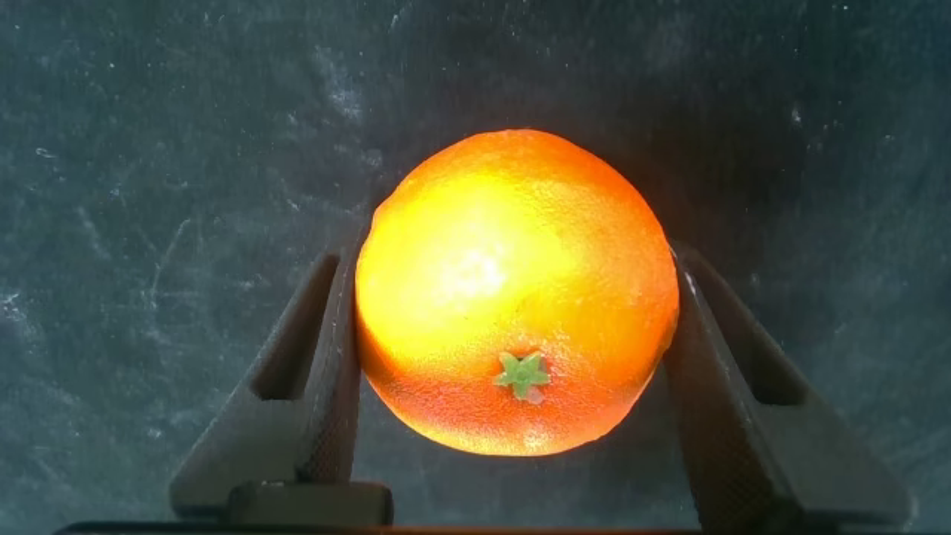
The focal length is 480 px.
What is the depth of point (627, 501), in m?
0.20
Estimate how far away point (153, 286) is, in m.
0.14
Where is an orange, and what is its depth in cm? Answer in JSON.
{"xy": [516, 277], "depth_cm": 8.4}
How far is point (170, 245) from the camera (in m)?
0.13
